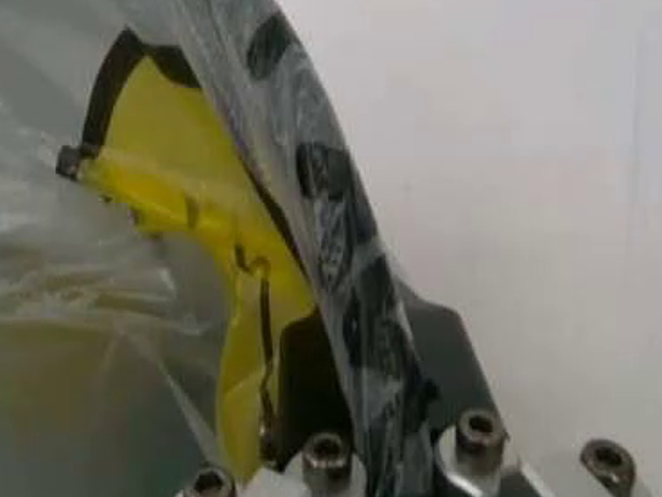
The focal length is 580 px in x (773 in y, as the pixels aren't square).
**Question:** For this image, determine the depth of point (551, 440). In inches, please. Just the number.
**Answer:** 16.6

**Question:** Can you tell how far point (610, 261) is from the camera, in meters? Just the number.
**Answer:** 0.402

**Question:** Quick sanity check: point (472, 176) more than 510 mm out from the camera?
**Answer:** no

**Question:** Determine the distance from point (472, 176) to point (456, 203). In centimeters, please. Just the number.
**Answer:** 1.6

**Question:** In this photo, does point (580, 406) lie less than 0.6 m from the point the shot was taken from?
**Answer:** yes

